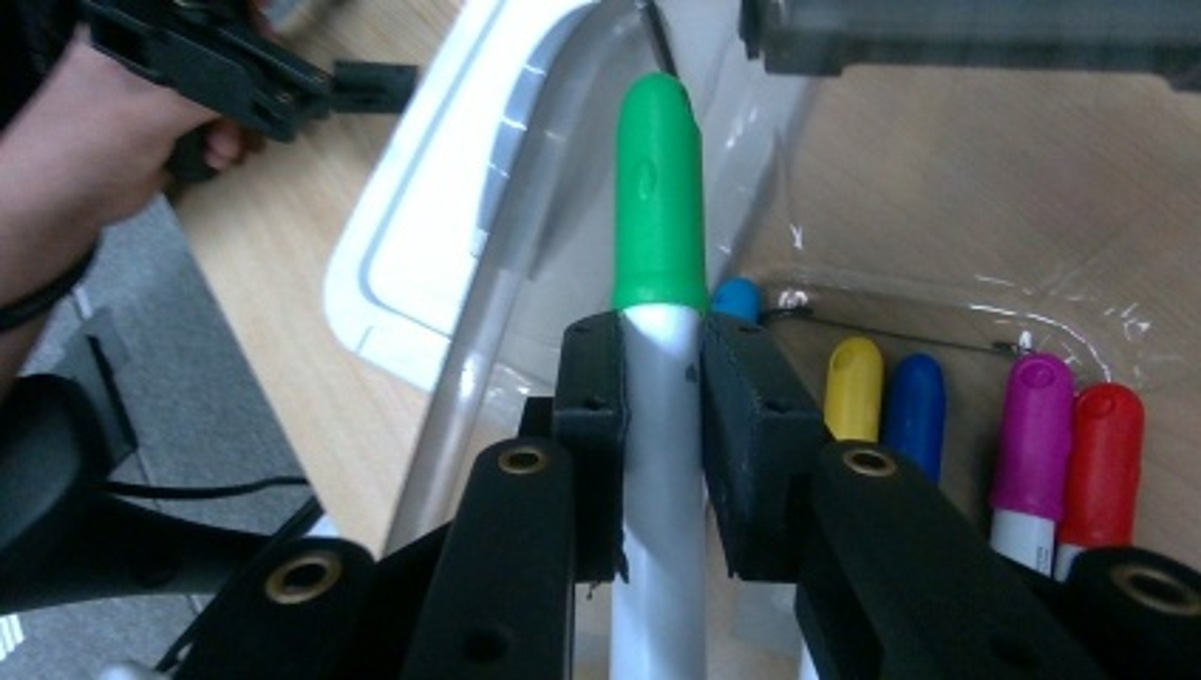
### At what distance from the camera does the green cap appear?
11.2 cm

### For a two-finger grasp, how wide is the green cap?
1.7 cm

